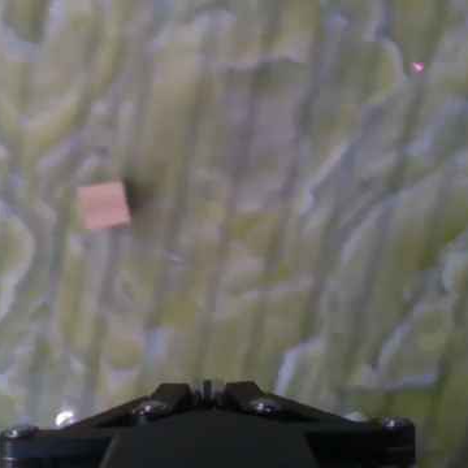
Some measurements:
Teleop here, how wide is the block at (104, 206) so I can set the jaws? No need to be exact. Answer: About 31 mm
